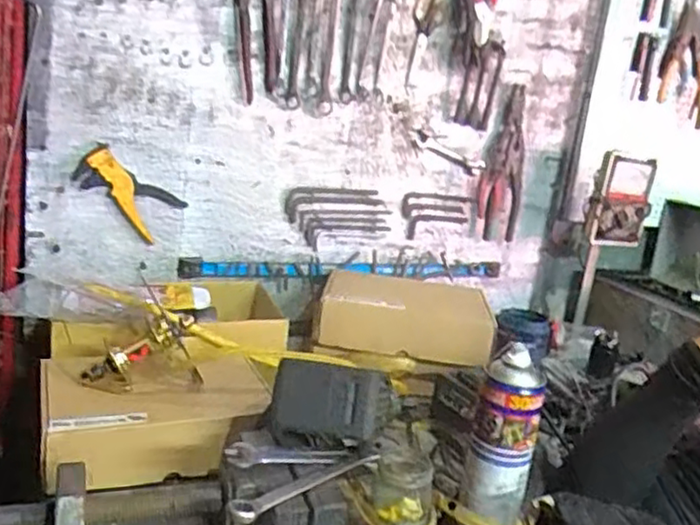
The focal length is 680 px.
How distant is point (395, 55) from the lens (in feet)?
3.81

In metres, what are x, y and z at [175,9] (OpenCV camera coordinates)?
(-0.265, -0.384, 1.034)

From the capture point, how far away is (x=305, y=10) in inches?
42.47

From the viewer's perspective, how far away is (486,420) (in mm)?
692

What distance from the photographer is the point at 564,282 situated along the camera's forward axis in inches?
59.87

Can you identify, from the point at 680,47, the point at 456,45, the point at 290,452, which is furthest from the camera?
the point at 680,47

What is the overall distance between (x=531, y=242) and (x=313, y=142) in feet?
1.80

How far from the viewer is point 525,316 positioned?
1258 mm

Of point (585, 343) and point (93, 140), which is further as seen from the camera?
point (585, 343)

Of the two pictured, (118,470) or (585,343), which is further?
(585,343)

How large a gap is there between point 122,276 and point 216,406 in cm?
38.6

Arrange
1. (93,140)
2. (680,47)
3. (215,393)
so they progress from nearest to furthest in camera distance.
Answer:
(215,393)
(93,140)
(680,47)

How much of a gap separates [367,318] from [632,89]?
760 mm

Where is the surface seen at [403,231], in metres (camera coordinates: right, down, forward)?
(0.101, -0.059, 1.295)

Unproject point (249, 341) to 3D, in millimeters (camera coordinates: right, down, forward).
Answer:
(-147, 115, 992)

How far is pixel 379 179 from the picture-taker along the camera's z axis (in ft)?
4.05

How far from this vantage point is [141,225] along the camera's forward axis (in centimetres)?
112.0

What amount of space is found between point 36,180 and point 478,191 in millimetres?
781

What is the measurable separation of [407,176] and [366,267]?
0.603ft

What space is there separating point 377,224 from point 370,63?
0.29 meters

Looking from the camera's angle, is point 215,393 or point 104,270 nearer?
point 215,393

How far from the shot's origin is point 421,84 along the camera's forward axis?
1.21 m

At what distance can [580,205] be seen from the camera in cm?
143.6
